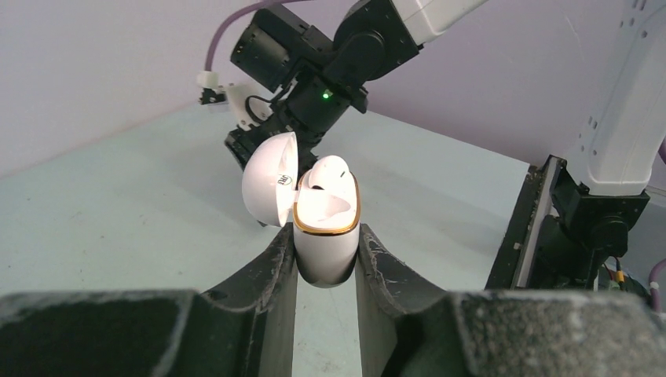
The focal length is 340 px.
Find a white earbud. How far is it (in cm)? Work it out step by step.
Position in the image: (329, 170)
Endpoints: (310, 172), (349, 172)
Apparent span = 349 − 310 = 39 px
Physical span ≈ 1.5 cm
Distance = focal length × physical span ÷ apparent span = 340 × 1.5 ÷ 39 = 13.1 cm
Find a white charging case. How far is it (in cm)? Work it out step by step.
Position in the image: (324, 210)
Endpoints: (261, 145), (354, 258)
Apparent span = √((354 − 261)² + (258 − 145)²) = 146 px
Physical span ≈ 5.0 cm
Distance = focal length × physical span ÷ apparent span = 340 × 5.0 ÷ 146 = 11.6 cm
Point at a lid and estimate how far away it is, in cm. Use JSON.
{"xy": [271, 168], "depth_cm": 10.8}
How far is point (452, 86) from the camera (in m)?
0.713
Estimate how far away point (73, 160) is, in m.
0.582
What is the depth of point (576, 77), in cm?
58.8
